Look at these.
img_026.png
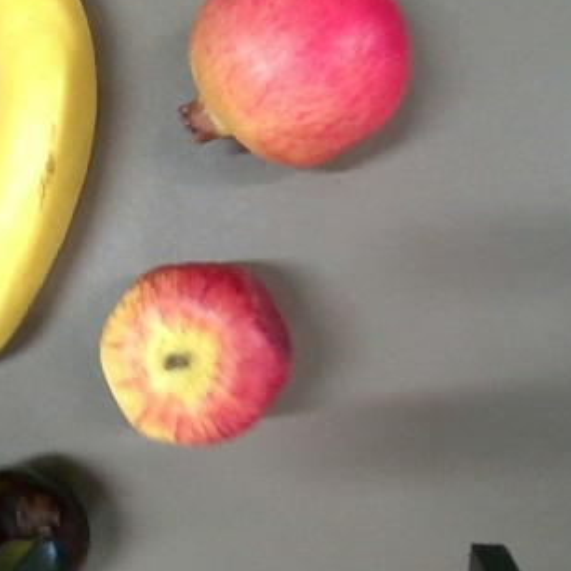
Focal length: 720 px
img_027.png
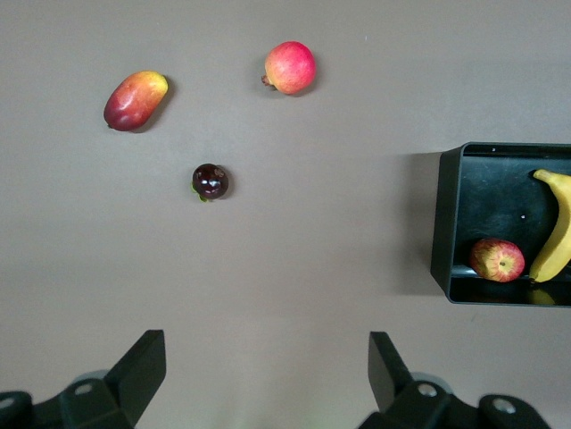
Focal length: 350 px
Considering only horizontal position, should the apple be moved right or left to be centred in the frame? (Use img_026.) right
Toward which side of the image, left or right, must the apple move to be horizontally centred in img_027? left
